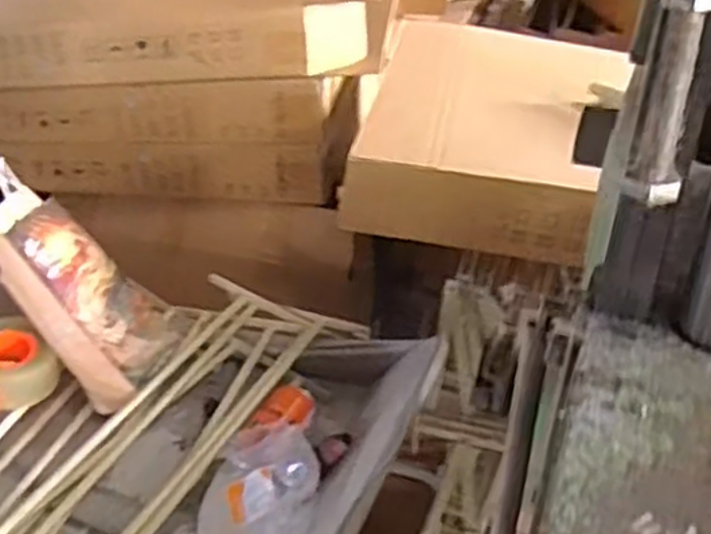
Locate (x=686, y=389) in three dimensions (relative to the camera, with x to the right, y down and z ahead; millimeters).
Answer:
(89, 35, 262)

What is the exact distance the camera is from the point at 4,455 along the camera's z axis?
998 mm

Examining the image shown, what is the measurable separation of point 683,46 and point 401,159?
38.29 inches

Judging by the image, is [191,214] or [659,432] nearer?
[659,432]

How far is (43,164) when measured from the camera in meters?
1.471

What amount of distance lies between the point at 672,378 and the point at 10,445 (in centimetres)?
93.9

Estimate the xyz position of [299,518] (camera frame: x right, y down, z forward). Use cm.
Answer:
(-6.4, 26.5, 87.8)

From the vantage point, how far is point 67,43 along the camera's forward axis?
1.328 metres

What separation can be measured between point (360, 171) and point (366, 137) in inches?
3.57

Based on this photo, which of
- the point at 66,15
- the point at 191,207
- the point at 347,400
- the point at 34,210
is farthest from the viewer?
the point at 191,207

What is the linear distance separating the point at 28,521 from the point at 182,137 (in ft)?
2.456

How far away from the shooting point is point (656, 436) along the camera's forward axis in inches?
10.64

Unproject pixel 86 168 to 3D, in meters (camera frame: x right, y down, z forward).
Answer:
(-0.502, -0.185, 1.476)

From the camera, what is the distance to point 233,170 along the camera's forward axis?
4.819 feet

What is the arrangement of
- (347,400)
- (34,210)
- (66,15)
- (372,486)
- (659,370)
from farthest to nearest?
1. (66,15)
2. (347,400)
3. (34,210)
4. (372,486)
5. (659,370)

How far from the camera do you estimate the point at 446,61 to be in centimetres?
142.8

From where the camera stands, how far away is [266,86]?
52.85 inches

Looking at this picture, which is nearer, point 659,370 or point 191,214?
point 659,370

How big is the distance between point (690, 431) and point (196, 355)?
971 millimetres

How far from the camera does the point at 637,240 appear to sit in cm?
27.9

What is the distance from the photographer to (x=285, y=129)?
1392 millimetres

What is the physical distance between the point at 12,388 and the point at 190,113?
0.595 meters

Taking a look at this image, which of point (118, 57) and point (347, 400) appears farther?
point (118, 57)
